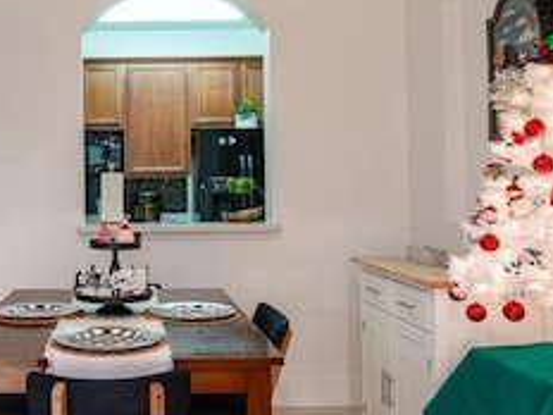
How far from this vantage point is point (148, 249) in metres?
4.44

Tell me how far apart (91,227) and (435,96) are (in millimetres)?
2100

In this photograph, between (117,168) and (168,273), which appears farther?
(117,168)

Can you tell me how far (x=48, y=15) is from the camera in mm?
4251

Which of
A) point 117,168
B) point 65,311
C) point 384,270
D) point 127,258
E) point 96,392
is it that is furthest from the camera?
point 117,168

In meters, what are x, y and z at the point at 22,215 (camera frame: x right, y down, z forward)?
(-1.55, 0.05, 4.25)

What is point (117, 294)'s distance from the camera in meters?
2.92

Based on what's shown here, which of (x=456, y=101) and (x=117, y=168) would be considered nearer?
(x=456, y=101)

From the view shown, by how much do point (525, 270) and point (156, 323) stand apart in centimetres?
132

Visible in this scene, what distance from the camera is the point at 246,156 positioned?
604 cm

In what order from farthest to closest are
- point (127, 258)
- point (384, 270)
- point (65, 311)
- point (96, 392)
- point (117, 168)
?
point (117, 168), point (127, 258), point (384, 270), point (65, 311), point (96, 392)

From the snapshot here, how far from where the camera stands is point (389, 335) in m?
3.59

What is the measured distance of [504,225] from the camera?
2856mm

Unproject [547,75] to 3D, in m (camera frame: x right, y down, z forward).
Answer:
(0.91, -0.47, 2.81)

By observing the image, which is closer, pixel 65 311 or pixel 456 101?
pixel 65 311

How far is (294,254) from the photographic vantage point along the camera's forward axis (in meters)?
4.60

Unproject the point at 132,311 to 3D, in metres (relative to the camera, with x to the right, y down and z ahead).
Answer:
(-0.59, 0.42, 2.92)

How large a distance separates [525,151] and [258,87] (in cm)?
400

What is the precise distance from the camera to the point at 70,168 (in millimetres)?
4293

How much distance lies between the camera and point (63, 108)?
428 centimetres

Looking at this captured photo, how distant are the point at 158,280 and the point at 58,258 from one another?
63 cm

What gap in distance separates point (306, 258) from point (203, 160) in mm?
1799

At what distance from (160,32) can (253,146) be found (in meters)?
1.59
